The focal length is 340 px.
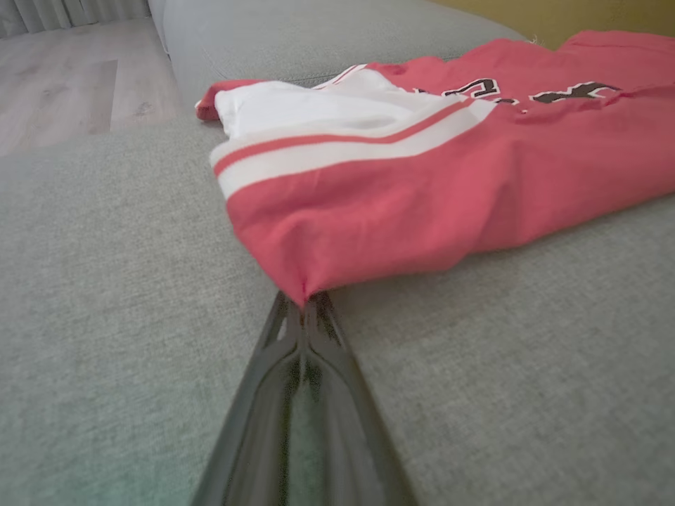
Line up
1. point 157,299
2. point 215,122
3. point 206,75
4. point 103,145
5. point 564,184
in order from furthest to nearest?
point 206,75, point 215,122, point 103,145, point 564,184, point 157,299

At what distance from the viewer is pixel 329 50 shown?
1.510 ft

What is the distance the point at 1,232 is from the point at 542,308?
204 mm

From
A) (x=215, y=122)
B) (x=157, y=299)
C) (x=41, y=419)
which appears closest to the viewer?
(x=41, y=419)

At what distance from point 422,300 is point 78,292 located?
112mm

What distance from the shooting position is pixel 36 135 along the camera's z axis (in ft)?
3.31

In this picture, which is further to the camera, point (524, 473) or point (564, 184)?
point (564, 184)

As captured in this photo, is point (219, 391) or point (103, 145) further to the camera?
point (103, 145)

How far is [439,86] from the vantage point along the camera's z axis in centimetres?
25.9

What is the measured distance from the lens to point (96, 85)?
1363 mm

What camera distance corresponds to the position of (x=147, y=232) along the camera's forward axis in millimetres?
127

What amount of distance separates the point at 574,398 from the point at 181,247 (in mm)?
128

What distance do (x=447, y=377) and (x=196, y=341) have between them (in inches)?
2.72

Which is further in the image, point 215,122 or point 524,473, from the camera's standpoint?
point 215,122

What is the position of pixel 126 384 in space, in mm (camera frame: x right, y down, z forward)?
(-55, 35, 83)

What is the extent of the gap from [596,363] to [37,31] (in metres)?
3.52

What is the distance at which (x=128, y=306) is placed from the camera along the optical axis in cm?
10.1

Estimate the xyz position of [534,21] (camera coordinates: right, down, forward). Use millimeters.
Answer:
(340, -402, 629)

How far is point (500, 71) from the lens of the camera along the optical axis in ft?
0.91

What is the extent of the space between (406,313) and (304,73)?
41.4 centimetres

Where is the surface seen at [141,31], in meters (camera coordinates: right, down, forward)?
(-1.267, -1.449, 2.122)

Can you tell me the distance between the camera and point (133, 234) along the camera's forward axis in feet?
0.41

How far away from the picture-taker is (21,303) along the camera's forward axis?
0.10m
